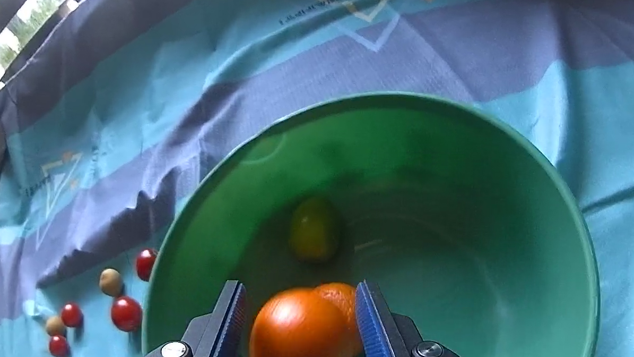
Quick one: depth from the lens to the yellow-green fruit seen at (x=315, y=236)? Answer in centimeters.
19.6cm
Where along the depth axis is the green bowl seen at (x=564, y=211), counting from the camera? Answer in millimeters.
93mm
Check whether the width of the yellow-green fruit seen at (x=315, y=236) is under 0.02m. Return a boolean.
False
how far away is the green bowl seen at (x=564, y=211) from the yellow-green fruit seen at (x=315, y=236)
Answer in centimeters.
13.7cm
